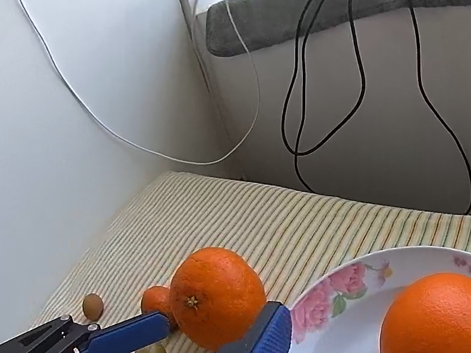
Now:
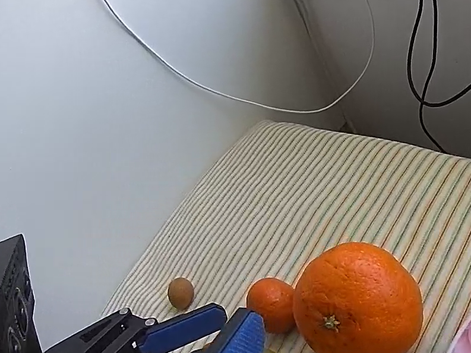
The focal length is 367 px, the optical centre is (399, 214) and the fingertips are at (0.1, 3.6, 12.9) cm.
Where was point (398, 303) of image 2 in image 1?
[240, 288]
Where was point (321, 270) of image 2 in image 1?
[187, 264]
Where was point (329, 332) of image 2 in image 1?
[191, 310]
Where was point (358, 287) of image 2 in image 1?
[210, 274]
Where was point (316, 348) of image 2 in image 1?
[185, 328]
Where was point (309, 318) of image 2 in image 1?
[178, 302]
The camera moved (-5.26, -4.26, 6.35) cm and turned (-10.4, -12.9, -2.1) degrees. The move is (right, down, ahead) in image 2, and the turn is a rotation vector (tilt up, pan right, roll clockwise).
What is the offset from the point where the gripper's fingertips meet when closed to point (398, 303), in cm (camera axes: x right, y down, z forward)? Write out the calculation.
Same point in image 1: (240, 288)
Lens distortion: noticeable, but triangulation still works here
With the camera's turn undone = (240, 288) rotated by (10.4, 12.9, 2.1) degrees = (332, 214)
Parallax in y = 214 − 303 = -89 px
Pixels from centre = 214 − 214 = 0 px
Depth = (focal length × move down − pixels from centre × move ahead) / parallax = (367 × (-4.26) − 0 × 6.35) / (-89) = (-1563.42 − 0) / (-89) = -1563.42 / (-89) = 17.6 cm
Right of the camera = (x − centre x) × depth / focal length = (398 − 399) × 17.6 / 367 = 0.0 cm
Down from the camera = (y − centre y) × depth / focal length = (303 − 214) × 17.6 / 367 = 4.3 cm
Offset = (right, down, depth) − fingertips = (0.0, 4.3, 17.6) − (0.1, 3.6, 12.9) = (-0.1, 0.7, 4.7) cm
If I closed now, would that point be between the fingertips? no
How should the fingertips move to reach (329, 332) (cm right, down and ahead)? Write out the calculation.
Same point in image 1: (191, 310)
Lens distortion: too large to triangulate
Depth by eye ≈ 18.1 cm
Right of the camera ≈ -3.6 cm
Down from the camera ≈ 6.1 cm
Offset = (right, down, depth) − fingertips = (-3.6, 6.1, 18.1) − (0.1, 3.6, 12.9) = (-3.7, 2.5, 5.2) cm
If I closed now, would that point be between the fingertips? no
